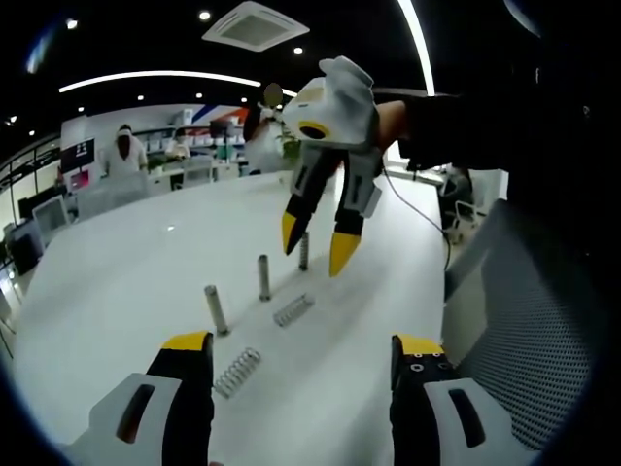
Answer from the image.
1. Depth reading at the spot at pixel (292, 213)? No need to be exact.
227 mm
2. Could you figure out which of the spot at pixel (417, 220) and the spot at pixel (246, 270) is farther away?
the spot at pixel (417, 220)
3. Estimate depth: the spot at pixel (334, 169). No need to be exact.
219 mm
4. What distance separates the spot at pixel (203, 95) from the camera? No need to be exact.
3501 mm
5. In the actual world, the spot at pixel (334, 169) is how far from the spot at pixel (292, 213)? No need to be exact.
68 mm
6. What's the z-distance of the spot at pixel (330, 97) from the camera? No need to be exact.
135 mm
